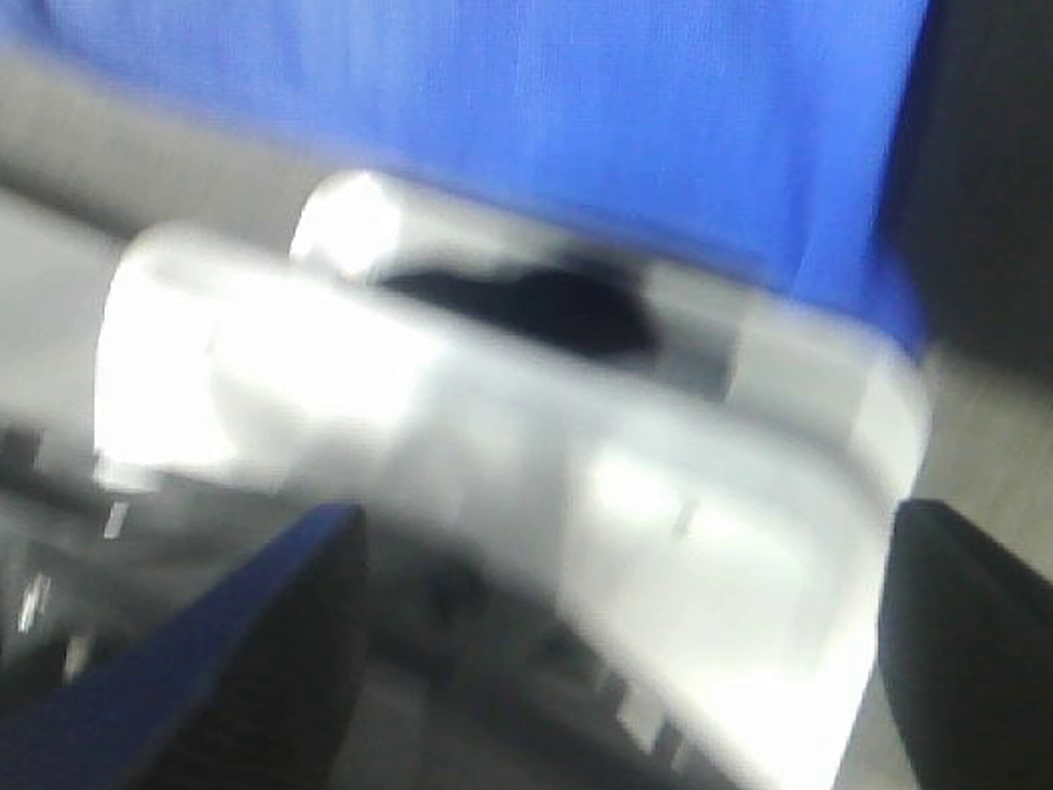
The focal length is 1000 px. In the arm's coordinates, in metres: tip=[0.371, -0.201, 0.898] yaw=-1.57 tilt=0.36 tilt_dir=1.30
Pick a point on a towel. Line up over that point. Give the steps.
Towel: at (545, 49)
Going straight down, the gripper lands at: (813, 289)
Error right in the picture ~ -0.073 m
Error up in the picture ~ 0.058 m
Picture right, in the arm's axes = (cos(yaw), sin(yaw)) = (cos(-1.57), sin(-1.57)) = (0.001, -1.000)
Picture up, in the arm's axes = (-sin(yaw), cos(yaw)) = (1.000, 0.001)
Move = error right * picture right + error up * picture up = -0.073 * (0.001, -1.000) + 0.058 * (1.000, 0.001) = (0.058, 0.073) m
Target = tip + move = (0.371, -0.201) + (0.058, 0.073) = (0.429, -0.128) m
Distance to move = sqrt(0.058**2 + 0.073**2) = 0.093 m
Lined up to begin with (within 0.02 m)? 0.093 >= 0.02, so no
